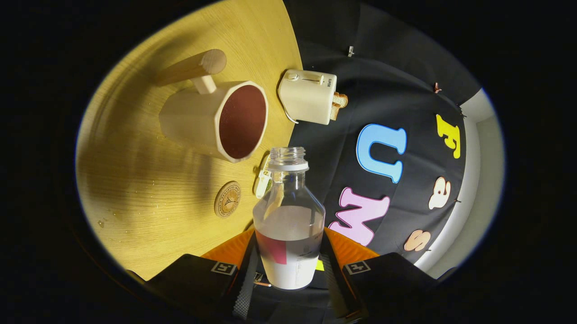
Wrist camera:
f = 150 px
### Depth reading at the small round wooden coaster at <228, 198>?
Approximately 26.4 cm.

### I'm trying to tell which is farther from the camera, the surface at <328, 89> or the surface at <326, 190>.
The surface at <326, 190>.

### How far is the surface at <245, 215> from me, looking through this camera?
Approximately 35.1 cm.

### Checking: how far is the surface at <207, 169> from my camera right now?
Approximately 21.7 cm.

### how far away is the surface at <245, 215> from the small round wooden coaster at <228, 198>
Approximately 11.3 cm.

